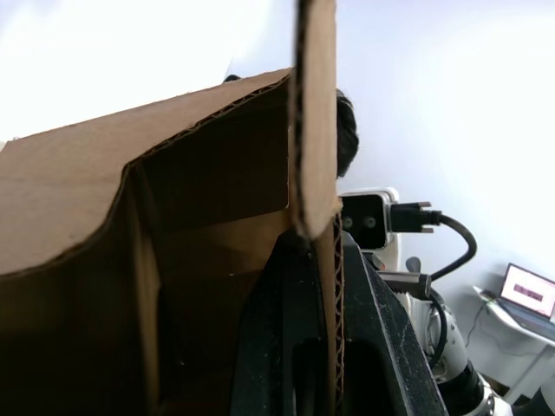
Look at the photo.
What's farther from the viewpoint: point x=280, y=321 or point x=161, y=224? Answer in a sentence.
For point x=280, y=321 versus point x=161, y=224, the deeper object is point x=161, y=224.

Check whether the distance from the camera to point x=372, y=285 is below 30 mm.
no

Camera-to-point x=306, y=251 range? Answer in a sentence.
Point x=306, y=251 is at a depth of 75 mm.

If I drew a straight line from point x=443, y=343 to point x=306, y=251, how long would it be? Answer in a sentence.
The 3D distance between point x=443, y=343 and point x=306, y=251 comes to 283 mm.

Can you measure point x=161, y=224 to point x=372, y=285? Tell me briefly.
Straight-line distance, point x=161, y=224 to point x=372, y=285: 105 mm.

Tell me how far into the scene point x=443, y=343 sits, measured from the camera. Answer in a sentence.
Point x=443, y=343 lies at roughly 295 mm from the camera.

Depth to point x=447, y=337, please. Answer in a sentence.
Relative to the camera, point x=447, y=337 sits at a depth of 298 mm.

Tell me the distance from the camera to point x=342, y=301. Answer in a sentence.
In camera coordinates, point x=342, y=301 has a depth of 66 mm.

